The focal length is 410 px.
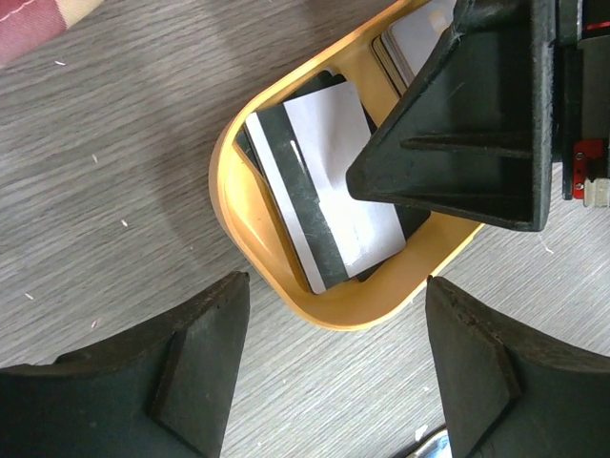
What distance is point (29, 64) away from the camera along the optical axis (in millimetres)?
158

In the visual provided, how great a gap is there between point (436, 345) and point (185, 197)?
0.12 metres

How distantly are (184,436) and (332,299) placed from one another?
0.11m

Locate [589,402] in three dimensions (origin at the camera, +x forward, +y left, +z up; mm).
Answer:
(47, -35, -22)

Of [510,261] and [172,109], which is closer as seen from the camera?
[172,109]

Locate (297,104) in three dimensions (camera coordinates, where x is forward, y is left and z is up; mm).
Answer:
(177, 3, 53)

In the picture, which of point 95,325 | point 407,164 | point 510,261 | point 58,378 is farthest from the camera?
point 510,261

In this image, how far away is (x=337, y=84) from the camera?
18.3 cm

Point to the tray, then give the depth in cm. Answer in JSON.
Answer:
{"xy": [358, 307], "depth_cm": 18.4}

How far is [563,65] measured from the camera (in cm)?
10.7

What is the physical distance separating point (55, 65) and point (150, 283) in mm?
90

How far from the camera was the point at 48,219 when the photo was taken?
0.541ft

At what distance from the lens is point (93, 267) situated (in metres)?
0.17

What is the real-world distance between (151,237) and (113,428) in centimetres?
12.1

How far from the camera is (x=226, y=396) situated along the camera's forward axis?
12.1cm

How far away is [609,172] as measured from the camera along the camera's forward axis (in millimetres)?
102

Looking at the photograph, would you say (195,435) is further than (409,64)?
No

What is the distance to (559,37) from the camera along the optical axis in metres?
0.09
